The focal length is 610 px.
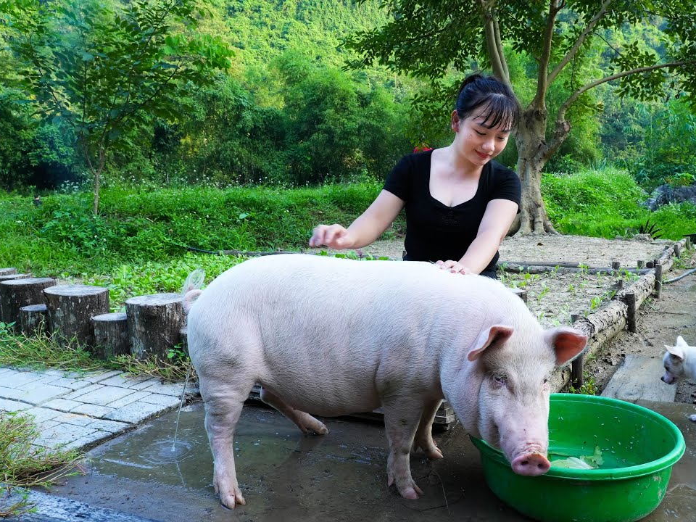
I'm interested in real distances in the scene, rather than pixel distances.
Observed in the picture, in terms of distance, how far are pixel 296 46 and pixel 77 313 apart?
1446 inches

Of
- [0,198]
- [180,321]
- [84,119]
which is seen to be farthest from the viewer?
[0,198]

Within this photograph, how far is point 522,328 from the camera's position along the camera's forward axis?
2075mm

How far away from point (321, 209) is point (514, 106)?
434 inches

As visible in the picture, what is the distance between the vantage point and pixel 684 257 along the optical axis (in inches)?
384

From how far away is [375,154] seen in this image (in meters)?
21.9

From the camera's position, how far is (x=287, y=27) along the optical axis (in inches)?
1614

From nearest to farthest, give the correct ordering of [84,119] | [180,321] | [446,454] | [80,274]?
[446,454]
[180,321]
[80,274]
[84,119]

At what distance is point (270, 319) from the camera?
2429mm

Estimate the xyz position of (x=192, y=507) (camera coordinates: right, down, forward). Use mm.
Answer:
(-597, 951, 2386)

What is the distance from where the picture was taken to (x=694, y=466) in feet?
8.67

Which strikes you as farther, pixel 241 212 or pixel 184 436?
pixel 241 212

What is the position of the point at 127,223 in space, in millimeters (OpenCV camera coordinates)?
(-3659, -623, 10395)

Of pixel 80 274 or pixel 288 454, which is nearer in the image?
pixel 288 454

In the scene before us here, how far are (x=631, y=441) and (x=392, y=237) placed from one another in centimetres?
1018

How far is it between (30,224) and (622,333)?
922 cm

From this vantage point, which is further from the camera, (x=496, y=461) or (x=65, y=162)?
(x=65, y=162)

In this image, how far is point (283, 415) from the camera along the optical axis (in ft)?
11.1

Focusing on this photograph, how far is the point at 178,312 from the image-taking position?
3.93 meters

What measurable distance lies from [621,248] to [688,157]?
1797 cm

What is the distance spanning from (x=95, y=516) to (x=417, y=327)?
139 cm

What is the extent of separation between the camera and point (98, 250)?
9.31 m

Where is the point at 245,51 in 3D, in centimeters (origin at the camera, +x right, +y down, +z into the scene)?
(-589, -1211, 3554)
